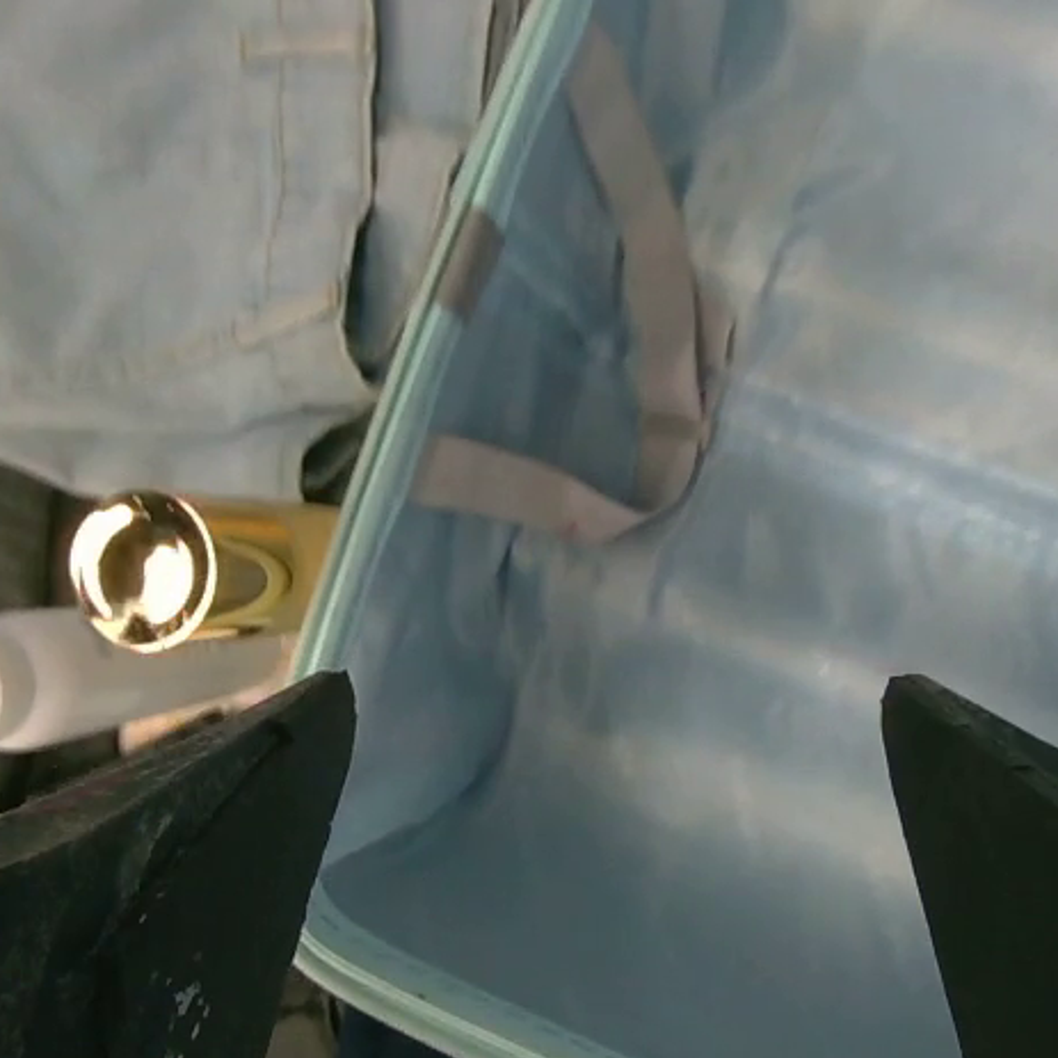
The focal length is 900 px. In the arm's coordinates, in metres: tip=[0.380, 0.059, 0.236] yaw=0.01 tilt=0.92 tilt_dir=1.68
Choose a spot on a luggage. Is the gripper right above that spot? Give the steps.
Luggage: pixel (1020, 439)
Spot straight below the gripper: (696, 630)
Error right in the picture ≈ 0.125 m
Error up in the picture ≈ 0.075 m
Picture right, in the arm's axes = (cos(yaw), sin(yaw)) = (cos(0.01), sin(0.01)) = (1.000, 0.010)
Picture up, in the arm's axes = (-sin(yaw), cos(yaw)) = (-0.010, 1.000)
Move = error right * picture right + error up * picture up = 0.125 * (1.000, 0.010) + 0.075 * (-0.010, 1.000) = (0.124, 0.076) m
Target = tip + move = (0.380, 0.059) + (0.124, 0.076) = (0.504, 0.135) m
Length of the move = sqrt(0.124^2 + 0.076^2) = 0.145 m
Lined up (within 0.02 m)? 0.145 >= 0.02, so no
